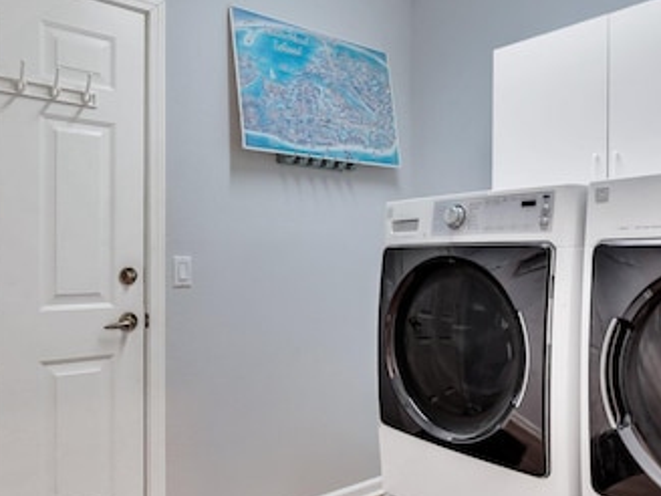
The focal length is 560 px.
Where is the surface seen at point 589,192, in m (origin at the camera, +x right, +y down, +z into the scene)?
(0.58, -0.12, 1.23)

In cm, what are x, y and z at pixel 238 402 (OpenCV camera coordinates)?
(-36, 62, 226)

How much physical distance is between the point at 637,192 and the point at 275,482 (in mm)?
1874

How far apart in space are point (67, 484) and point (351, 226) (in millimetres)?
1508

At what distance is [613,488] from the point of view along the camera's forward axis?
3.67 ft

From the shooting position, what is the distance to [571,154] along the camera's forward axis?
1.80 meters

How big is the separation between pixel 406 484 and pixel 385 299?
55cm

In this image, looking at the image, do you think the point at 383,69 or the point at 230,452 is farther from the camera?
the point at 383,69

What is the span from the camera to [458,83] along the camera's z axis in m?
2.65

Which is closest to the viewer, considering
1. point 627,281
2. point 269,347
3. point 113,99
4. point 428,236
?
point 627,281

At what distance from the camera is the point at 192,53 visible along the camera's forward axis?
215 centimetres

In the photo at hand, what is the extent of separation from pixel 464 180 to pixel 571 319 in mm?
1481

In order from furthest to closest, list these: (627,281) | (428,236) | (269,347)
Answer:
1. (269,347)
2. (428,236)
3. (627,281)

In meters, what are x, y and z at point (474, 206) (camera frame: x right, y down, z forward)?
(0.38, -0.11, 1.45)

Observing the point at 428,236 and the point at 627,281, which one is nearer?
the point at 627,281

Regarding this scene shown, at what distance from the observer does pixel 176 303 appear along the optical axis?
211cm

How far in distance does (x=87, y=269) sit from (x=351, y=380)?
128 centimetres

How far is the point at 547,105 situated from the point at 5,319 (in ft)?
6.20

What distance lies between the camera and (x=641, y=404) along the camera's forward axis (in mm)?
1102

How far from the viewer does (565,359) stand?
1.22m

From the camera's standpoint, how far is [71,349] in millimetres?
1894

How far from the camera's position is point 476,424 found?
1.44 meters

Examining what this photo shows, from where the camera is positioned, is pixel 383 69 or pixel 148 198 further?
pixel 383 69
